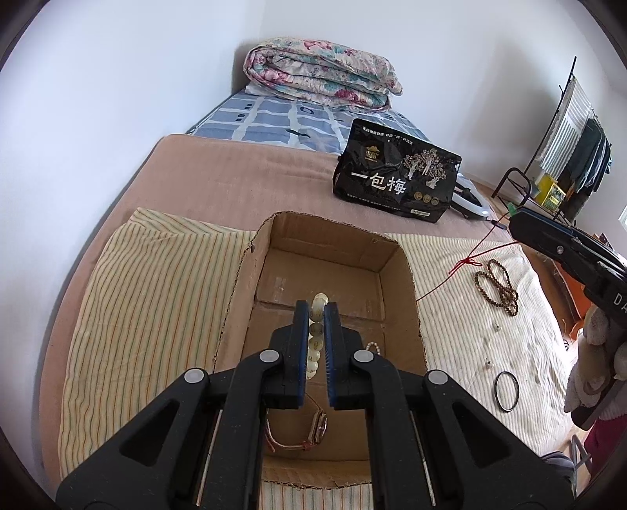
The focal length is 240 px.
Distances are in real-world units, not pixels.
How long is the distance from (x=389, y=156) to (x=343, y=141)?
32.5 cm

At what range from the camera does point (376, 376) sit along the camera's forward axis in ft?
0.222

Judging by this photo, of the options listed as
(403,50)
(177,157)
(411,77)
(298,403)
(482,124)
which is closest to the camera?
(298,403)

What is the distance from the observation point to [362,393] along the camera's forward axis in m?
0.065

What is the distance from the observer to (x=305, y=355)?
0.270ft

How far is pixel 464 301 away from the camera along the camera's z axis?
331 mm

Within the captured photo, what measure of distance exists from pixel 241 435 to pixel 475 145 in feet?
7.356

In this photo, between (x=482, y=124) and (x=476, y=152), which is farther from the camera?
(x=476, y=152)

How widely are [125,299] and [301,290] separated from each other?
0.210 metres

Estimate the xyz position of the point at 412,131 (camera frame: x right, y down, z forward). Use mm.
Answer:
(524, -616, 1106)

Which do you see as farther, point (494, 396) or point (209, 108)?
point (209, 108)

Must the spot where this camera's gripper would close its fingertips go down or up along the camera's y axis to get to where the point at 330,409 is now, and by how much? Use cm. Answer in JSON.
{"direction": "down", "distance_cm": 11.9}

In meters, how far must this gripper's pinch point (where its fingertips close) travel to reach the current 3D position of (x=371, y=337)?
0.155

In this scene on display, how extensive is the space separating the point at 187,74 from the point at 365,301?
2.171 feet

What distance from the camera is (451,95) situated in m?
1.289

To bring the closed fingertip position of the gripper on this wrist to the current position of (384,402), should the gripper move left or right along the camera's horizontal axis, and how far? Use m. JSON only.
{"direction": "right", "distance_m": 0.020}

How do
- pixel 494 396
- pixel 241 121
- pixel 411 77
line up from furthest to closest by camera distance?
1. pixel 411 77
2. pixel 241 121
3. pixel 494 396

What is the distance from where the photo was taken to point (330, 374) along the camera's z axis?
2.89 inches

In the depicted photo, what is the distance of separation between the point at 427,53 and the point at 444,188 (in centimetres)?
142.8

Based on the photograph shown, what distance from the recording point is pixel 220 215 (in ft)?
1.101

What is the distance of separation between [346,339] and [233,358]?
0.464 ft

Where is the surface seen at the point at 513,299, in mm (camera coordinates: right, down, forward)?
(392, 101, 349)

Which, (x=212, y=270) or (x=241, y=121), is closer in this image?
(x=212, y=270)

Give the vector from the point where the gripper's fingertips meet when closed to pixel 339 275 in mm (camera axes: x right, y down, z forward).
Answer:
(32, 0, 174)

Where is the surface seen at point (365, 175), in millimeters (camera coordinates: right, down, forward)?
(89, -128, 406)

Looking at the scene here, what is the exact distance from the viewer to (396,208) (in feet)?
1.446

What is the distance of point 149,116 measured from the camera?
35.1 centimetres
